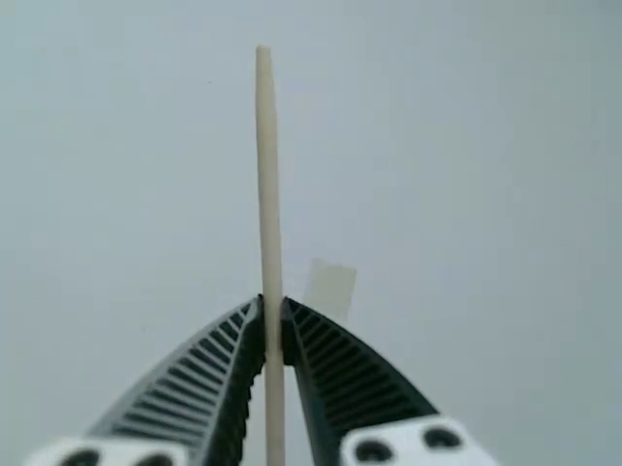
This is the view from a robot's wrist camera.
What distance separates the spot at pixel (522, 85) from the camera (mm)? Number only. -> 544
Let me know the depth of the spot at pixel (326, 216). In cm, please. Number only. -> 49.1
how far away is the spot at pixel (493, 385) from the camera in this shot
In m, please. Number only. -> 0.536
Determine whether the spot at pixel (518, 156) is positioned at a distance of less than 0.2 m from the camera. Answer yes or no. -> No
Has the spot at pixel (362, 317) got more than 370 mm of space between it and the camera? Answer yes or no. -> Yes
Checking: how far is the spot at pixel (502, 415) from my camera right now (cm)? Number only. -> 53.9
